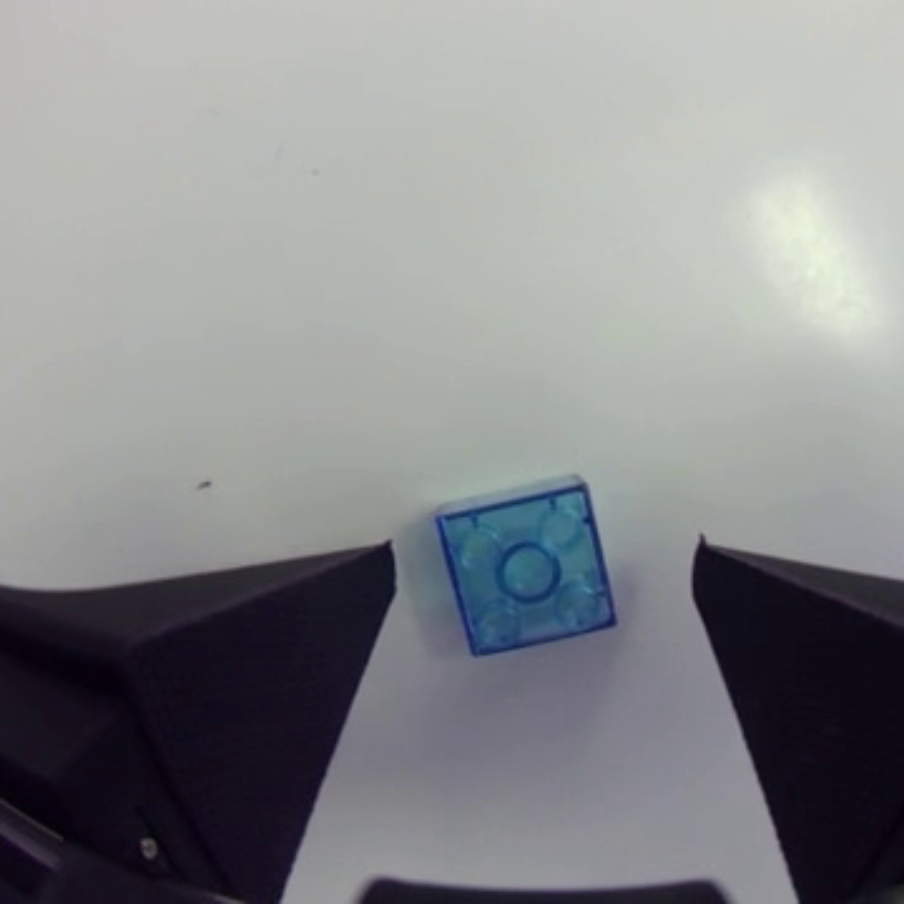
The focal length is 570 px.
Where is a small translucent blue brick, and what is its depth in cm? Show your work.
Location: (523, 551)
Edges: (452, 583), (602, 548)
Span in the image = sqrt((602 - 452)**2 + (583 - 548)**2) = 154 px
Real span ~ 3.1 cm
Distance = focal length * real span / span in the image = 570 * 3.1 / 154 = 11.5 cm
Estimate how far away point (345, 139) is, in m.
0.129
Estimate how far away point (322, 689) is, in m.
0.084
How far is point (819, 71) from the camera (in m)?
0.134
